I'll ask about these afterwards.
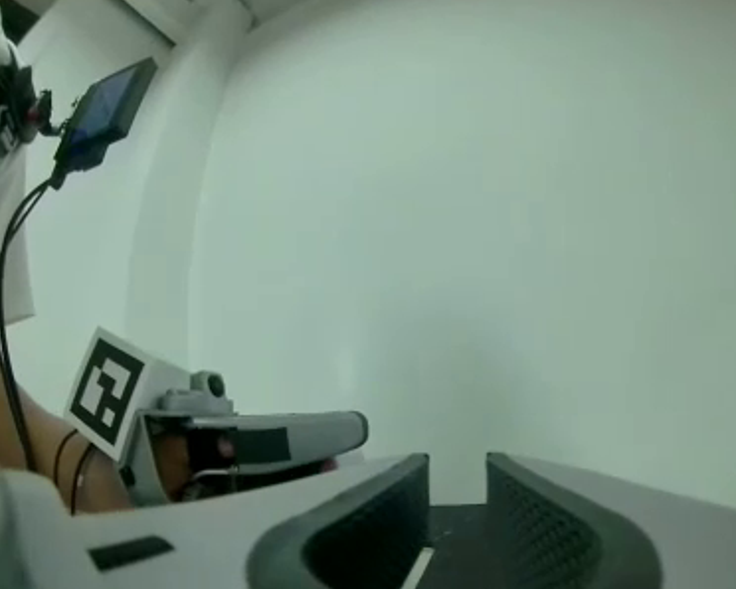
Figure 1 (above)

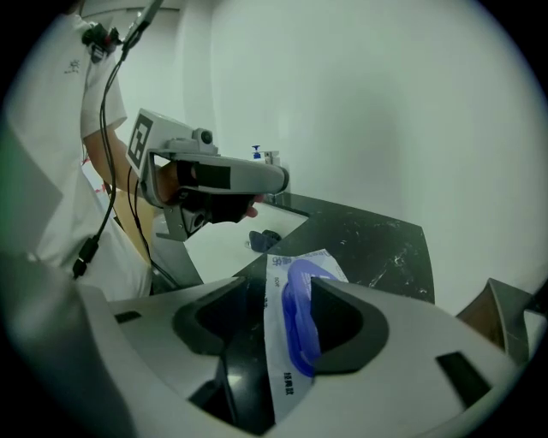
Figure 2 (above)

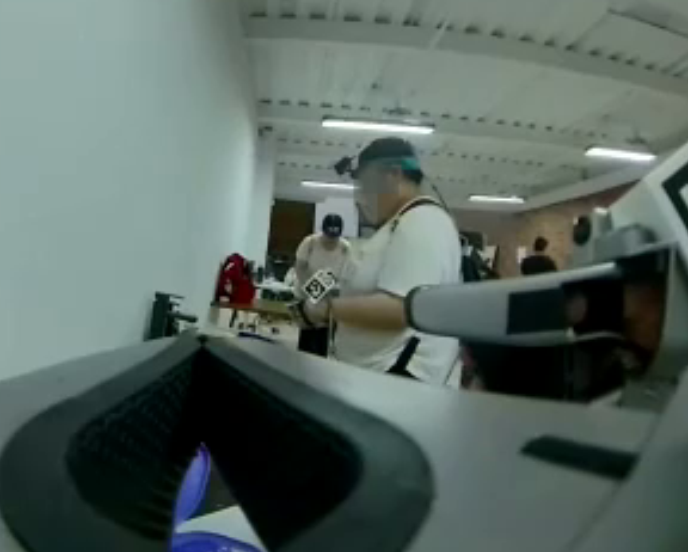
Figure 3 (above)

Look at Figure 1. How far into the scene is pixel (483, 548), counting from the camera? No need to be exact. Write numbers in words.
Twelve inches.
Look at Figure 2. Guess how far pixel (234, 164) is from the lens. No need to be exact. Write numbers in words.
Four inches.
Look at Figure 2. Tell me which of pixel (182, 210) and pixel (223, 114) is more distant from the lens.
Pixel (223, 114).
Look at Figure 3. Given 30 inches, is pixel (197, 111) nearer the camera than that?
No.
